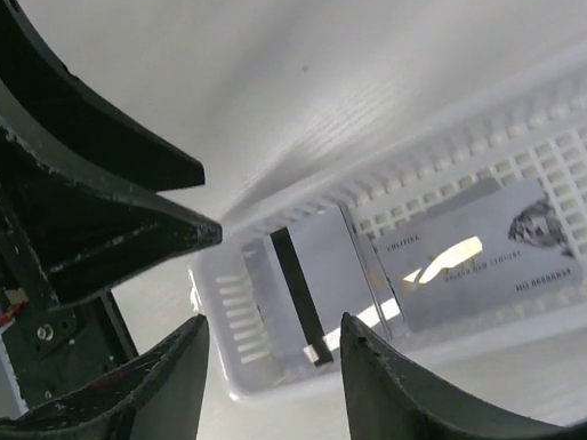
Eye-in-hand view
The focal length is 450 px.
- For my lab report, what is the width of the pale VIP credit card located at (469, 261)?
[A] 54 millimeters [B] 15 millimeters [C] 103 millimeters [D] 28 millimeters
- A
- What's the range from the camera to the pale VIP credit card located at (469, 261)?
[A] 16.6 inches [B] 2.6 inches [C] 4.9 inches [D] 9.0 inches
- D
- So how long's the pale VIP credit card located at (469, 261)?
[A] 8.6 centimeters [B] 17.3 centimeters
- A
